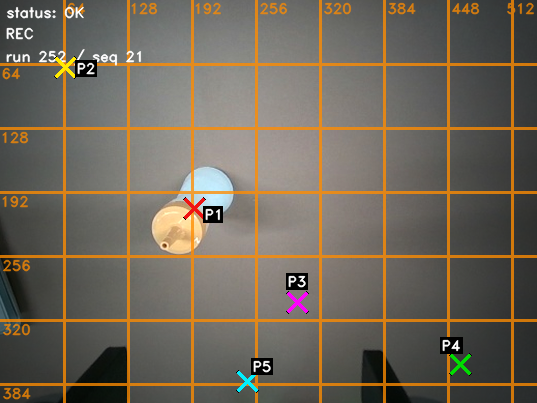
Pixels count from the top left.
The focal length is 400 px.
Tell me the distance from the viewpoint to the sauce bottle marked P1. 16.2 in
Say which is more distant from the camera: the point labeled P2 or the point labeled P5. the point labeled P5
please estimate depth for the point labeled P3 23.9 in
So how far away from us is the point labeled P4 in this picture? 24.4 in
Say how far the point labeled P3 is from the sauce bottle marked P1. 10.7 in
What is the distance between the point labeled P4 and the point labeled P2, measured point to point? 28.4 in
